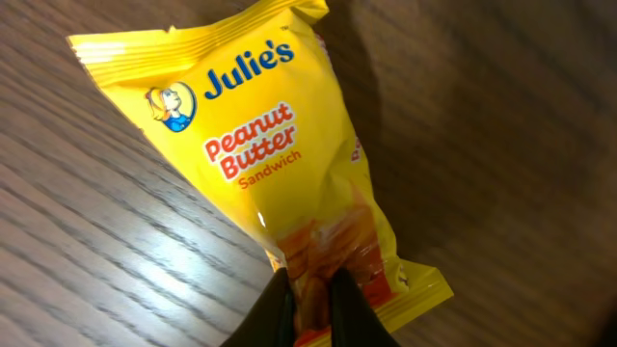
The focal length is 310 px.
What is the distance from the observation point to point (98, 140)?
0.113 metres

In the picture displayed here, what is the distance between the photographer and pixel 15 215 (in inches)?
4.60

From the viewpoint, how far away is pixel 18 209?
0.382 ft

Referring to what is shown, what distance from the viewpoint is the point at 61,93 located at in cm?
11.1

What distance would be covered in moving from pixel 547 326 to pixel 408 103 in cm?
10.3

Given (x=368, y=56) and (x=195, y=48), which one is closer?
(x=195, y=48)

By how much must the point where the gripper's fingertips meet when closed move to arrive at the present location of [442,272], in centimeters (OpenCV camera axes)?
(5.1, 0.4, 2.3)

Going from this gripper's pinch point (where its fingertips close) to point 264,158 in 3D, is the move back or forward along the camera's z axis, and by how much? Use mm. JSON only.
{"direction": "back", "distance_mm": 19}

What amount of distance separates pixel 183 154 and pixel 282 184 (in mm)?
25

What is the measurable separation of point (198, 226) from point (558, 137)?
136 mm

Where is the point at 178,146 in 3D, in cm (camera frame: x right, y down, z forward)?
(-3.2, -0.7, 7.6)

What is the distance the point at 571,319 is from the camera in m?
0.120

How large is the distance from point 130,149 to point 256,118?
0.065 metres

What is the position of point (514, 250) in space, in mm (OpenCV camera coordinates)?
(77, 29, 117)

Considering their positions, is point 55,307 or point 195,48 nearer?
point 195,48

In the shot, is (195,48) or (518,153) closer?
(195,48)

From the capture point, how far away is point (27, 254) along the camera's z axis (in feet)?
0.389

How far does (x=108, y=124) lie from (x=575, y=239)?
0.178 metres

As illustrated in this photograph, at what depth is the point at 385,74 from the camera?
11.0 centimetres

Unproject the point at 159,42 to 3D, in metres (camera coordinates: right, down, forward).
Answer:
(-0.041, -0.035, 0.083)

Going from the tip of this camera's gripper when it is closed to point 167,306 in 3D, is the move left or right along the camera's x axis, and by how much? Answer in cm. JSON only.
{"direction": "left", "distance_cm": 5.5}

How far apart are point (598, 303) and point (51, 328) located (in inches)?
8.39

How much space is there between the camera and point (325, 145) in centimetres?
8.0

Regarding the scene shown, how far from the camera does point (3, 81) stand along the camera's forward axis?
0.364 ft

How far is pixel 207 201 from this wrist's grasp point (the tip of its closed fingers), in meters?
0.049
